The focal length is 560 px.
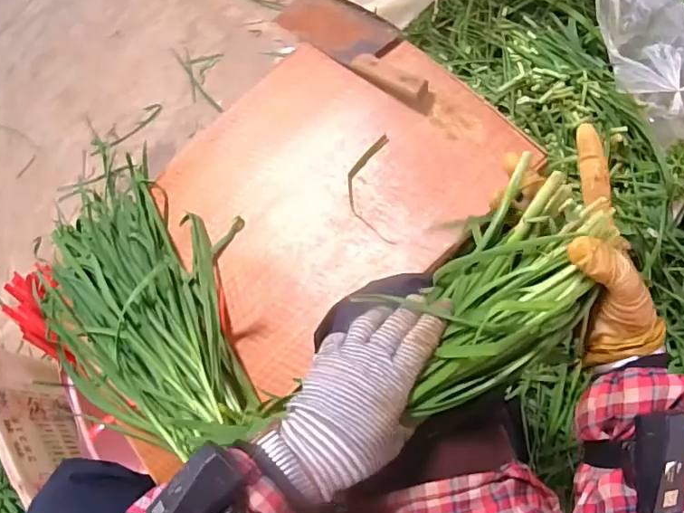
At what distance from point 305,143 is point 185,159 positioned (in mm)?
168

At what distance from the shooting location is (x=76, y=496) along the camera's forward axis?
0.49 metres

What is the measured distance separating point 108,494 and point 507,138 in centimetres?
59.2

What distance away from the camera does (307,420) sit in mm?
364

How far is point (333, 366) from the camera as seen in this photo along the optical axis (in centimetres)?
38.2

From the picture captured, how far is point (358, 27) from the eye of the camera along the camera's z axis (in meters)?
0.69

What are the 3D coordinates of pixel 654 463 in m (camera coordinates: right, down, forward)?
(0.196, 0.124, 0.289)

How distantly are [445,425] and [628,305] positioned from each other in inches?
6.49

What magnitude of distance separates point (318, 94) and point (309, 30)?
0.10m

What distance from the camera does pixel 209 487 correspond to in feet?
0.99

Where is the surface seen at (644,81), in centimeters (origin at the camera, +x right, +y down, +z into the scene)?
(39.4, -24.4, 63.4)

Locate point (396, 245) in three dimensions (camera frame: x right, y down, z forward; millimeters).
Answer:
(60, -13, 611)

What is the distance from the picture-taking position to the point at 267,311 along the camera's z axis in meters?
0.63

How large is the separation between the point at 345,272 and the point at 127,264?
0.880ft

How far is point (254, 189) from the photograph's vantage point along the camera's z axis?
2.216 ft

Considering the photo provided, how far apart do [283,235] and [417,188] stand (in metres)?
0.16

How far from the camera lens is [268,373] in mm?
609

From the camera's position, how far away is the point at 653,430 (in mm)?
295
